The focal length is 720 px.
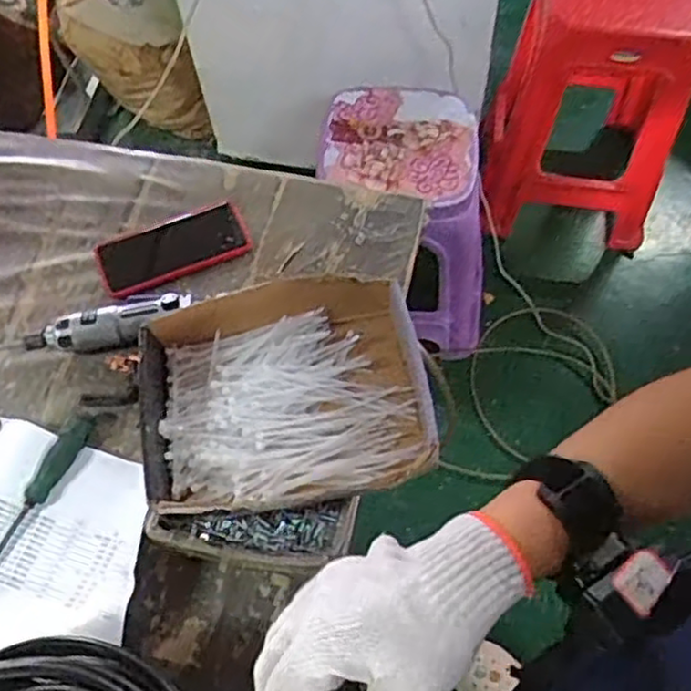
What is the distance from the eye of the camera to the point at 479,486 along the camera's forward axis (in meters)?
1.524

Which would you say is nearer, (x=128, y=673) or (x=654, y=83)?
(x=128, y=673)

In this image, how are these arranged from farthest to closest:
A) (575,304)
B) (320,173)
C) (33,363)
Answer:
(575,304)
(320,173)
(33,363)

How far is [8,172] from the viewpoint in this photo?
0.906 meters

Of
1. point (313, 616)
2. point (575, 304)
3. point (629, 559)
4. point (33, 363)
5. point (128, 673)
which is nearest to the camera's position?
point (313, 616)

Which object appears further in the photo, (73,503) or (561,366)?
(561,366)

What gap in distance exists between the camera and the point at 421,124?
1.445 m

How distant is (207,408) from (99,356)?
0.183m

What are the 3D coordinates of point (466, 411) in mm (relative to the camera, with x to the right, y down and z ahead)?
(271, 148, 1607)

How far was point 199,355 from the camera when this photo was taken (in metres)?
0.682

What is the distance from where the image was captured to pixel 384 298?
68.4 centimetres

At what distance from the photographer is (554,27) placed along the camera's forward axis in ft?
4.970

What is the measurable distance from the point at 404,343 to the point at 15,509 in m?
0.405

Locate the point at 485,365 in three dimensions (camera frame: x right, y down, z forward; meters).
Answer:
(0.323, 0.045, 1.652)

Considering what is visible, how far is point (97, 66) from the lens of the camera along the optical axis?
175.9 centimetres

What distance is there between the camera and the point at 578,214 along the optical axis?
1.823m

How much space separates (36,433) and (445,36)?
1.383 meters

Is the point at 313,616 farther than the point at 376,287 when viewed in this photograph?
No

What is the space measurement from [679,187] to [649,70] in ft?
1.886

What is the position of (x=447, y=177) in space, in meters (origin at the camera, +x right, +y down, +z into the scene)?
(0.192, -0.318, 1.354)

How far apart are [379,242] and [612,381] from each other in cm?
107.0

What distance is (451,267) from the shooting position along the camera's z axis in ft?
4.989

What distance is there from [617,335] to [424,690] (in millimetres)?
1566
